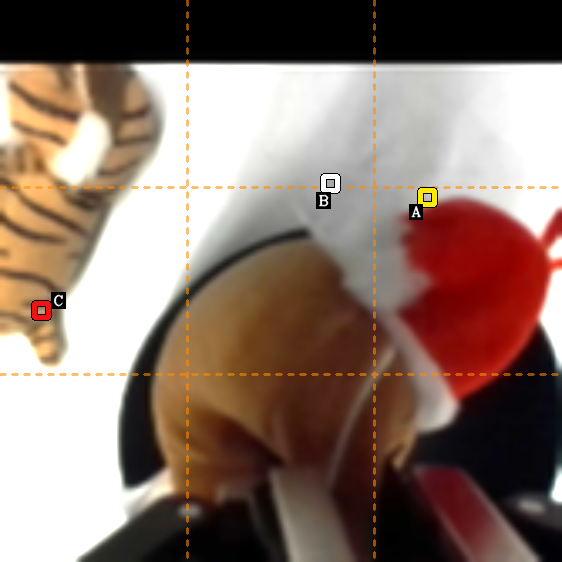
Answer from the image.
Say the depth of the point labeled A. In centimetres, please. roughly 28.9 centimetres
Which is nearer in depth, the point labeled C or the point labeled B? the point labeled C
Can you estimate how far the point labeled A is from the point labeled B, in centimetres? roughly 4.5 centimetres
